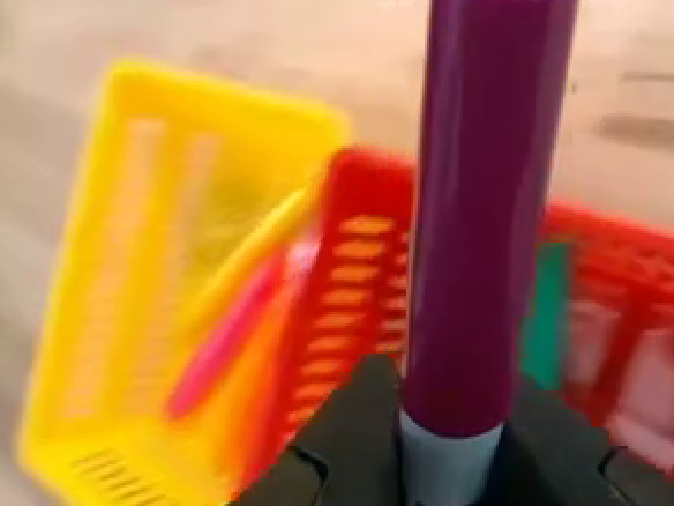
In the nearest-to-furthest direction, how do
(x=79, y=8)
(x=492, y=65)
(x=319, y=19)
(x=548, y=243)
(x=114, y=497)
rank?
(x=492, y=65) < (x=548, y=243) < (x=114, y=497) < (x=319, y=19) < (x=79, y=8)

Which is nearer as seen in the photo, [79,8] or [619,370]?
[619,370]

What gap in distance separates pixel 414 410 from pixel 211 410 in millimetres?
233

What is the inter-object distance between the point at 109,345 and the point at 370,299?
0.123 metres

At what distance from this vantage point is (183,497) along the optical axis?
0.268m

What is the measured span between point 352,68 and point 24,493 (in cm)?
27.5

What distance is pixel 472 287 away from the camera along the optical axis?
0.217 ft

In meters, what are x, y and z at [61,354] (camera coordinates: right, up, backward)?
(-0.102, -0.038, -0.279)

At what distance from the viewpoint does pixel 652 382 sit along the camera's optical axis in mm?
194

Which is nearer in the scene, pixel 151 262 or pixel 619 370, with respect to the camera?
pixel 619 370

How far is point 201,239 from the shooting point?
30.2 centimetres

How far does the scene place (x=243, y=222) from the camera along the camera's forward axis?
11.57 inches

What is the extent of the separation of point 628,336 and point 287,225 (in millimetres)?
127

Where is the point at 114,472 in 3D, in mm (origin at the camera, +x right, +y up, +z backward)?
(-81, -80, -276)

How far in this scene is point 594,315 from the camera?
0.202m

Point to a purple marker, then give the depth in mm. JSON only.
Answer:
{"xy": [485, 183], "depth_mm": 61}

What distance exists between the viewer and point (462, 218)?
63mm

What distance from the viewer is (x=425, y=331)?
0.070 metres
